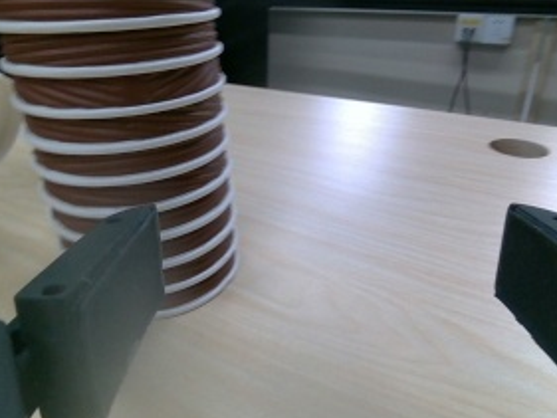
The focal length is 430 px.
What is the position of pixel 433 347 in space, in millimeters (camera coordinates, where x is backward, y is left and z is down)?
(-181, -66, 59)

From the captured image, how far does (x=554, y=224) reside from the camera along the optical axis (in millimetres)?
85

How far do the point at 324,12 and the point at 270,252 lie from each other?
62.23 inches

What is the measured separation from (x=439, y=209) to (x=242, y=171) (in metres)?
0.155

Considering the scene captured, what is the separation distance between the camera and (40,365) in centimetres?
6.4

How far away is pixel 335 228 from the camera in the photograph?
26.9 cm

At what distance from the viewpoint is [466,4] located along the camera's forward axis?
4.330 feet

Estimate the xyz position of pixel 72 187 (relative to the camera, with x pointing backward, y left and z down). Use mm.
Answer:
(-172, 81, -9)

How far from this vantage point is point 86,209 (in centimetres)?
17.5

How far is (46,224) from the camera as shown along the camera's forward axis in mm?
287

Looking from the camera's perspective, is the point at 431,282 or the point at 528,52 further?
the point at 528,52

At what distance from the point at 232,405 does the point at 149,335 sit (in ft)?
0.180

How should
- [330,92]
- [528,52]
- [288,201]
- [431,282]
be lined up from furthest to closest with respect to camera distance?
[330,92] → [528,52] → [288,201] → [431,282]

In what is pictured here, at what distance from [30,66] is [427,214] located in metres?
0.231

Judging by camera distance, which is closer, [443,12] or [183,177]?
[183,177]

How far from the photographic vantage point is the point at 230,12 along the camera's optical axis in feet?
4.441

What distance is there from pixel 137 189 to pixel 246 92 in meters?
0.445

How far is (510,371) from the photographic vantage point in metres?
0.168

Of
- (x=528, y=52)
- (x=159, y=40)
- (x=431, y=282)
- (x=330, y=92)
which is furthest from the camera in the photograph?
(x=330, y=92)

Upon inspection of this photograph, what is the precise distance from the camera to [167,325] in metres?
0.199

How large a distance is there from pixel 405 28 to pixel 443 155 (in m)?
1.290

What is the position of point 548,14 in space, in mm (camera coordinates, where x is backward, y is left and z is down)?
(-1225, -797, -575)

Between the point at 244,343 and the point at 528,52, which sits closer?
the point at 244,343
